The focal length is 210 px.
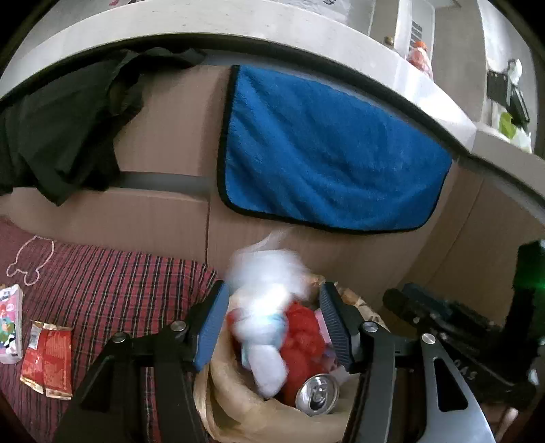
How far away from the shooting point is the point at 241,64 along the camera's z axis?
6.35 inches

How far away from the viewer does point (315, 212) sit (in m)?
0.251

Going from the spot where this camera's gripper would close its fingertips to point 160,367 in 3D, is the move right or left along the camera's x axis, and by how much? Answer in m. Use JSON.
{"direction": "left", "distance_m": 0.036}

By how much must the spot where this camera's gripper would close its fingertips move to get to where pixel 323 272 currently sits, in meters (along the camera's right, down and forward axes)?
(0.083, 0.036, 0.206)

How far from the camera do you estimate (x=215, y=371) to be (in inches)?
6.48

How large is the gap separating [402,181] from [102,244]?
0.455 metres

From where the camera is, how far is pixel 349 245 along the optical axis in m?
0.312

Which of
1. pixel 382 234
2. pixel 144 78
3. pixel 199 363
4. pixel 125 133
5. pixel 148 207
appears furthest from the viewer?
pixel 382 234

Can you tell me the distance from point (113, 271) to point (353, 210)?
1.100 ft

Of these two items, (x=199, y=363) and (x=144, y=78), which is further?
(x=144, y=78)

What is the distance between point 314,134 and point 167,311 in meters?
0.252

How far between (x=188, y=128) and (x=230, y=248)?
0.164 meters

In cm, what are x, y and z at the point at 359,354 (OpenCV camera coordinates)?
(3.2, 4.6, 6.3)

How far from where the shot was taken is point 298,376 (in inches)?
6.31

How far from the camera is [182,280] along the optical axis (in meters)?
0.244

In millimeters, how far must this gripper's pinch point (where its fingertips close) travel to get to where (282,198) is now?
125

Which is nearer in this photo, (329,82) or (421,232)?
(329,82)

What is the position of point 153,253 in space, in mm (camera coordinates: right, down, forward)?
(-173, 33, 266)

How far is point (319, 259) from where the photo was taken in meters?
0.318

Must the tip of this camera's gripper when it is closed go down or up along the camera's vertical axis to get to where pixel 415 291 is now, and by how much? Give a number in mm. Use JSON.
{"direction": "down", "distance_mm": 26}

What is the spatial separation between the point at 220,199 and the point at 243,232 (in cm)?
5.4

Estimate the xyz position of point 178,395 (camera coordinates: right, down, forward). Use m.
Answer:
(-0.027, 0.046, 0.041)

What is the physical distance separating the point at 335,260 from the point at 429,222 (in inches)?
8.39

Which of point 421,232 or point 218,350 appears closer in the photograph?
point 218,350

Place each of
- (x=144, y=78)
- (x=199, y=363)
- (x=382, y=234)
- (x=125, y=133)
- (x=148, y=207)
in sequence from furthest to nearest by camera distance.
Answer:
(x=382, y=234) → (x=148, y=207) → (x=125, y=133) → (x=144, y=78) → (x=199, y=363)

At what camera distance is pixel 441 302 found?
0.138 metres

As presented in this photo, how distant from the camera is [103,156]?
0.159m
